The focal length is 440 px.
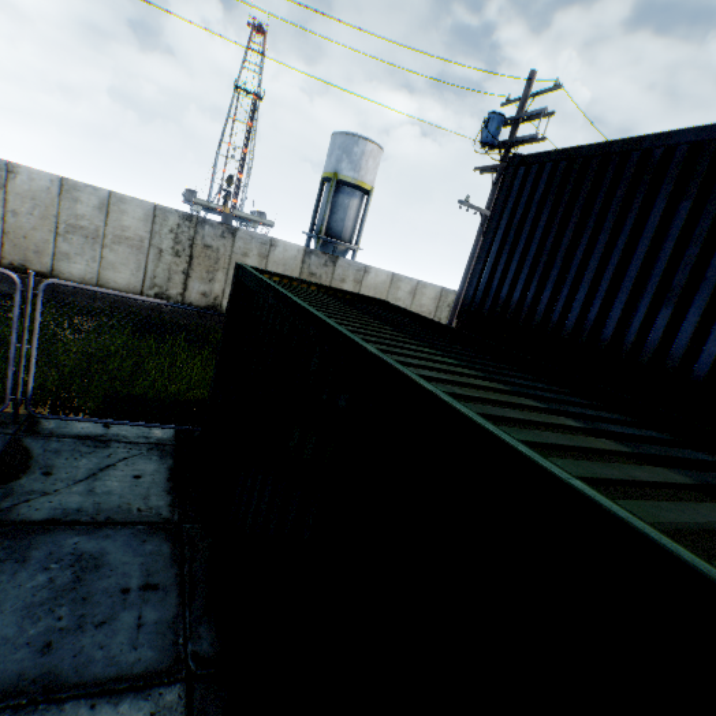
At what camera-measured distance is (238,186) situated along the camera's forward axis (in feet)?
248

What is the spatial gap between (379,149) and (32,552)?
34.5 m

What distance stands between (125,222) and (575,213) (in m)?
12.5

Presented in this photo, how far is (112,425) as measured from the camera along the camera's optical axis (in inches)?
273

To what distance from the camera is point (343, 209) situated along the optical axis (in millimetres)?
33885

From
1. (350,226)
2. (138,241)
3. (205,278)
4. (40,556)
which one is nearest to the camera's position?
(40,556)

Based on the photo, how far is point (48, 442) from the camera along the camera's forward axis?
6.02m

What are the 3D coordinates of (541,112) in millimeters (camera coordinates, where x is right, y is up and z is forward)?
(4771, 6381, 11591)

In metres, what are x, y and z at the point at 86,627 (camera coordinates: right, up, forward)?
(-2.26, -2.25, 3.57)

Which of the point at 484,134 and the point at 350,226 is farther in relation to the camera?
the point at 350,226

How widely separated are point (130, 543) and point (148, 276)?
36.9 feet

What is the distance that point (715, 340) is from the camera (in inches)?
182

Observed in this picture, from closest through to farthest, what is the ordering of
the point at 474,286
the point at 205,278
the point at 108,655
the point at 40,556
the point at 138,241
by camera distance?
the point at 108,655 → the point at 40,556 → the point at 474,286 → the point at 138,241 → the point at 205,278

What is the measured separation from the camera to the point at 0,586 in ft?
12.2

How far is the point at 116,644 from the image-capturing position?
3500 mm

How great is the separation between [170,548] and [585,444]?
4.40 meters

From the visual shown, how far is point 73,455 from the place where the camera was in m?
5.86

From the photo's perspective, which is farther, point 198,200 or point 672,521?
point 198,200

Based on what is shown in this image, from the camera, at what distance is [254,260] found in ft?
49.5

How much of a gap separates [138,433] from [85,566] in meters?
3.00

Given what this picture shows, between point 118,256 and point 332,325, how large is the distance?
43.2 feet

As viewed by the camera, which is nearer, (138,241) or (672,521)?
(672,521)

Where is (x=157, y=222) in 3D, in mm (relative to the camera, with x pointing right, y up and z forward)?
(-6225, 4223, 13649)
